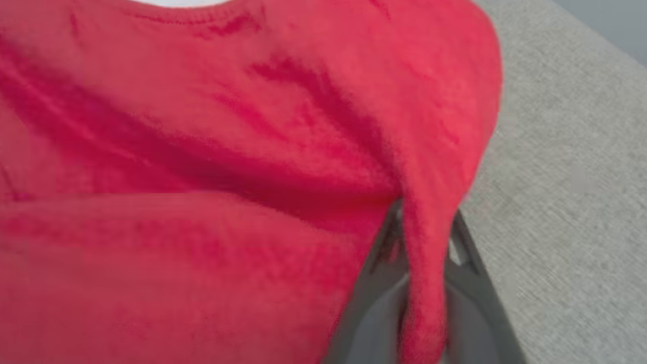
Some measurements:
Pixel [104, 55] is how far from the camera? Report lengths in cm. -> Somewhere near 19.1 cm.
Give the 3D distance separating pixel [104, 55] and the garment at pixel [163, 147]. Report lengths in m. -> About 0.052 m, straight-line.
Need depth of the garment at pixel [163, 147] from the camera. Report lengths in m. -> 0.175 m or so.
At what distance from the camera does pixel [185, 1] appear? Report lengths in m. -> Approximately 0.213 m.
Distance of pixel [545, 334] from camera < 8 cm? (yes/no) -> no
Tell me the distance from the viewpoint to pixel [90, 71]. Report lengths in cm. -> It's roughly 18.5 cm from the lens.
